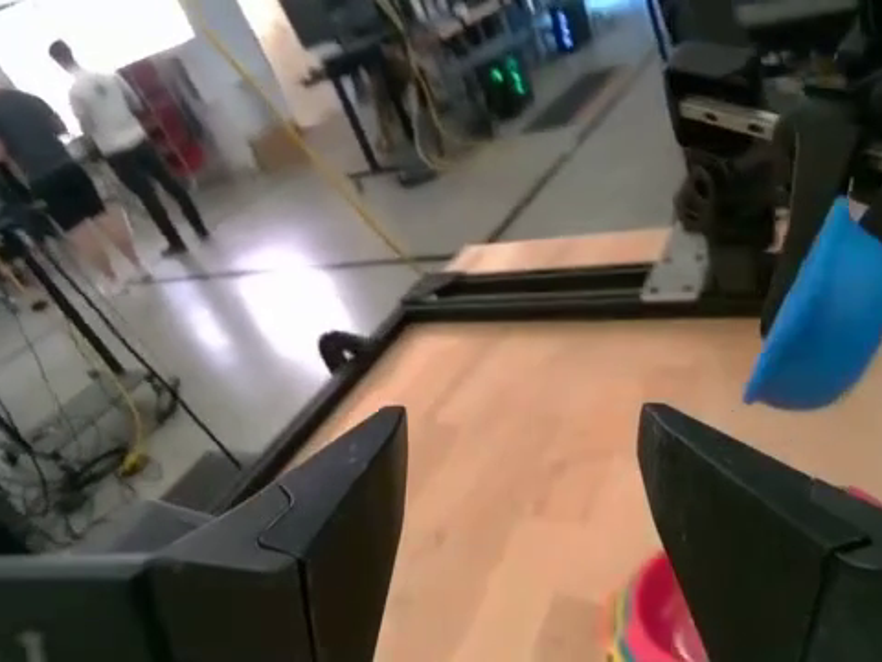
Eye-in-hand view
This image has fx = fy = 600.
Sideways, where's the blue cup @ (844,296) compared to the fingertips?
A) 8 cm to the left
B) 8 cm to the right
B)
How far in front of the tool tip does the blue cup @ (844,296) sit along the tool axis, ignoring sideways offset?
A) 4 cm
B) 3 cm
A)
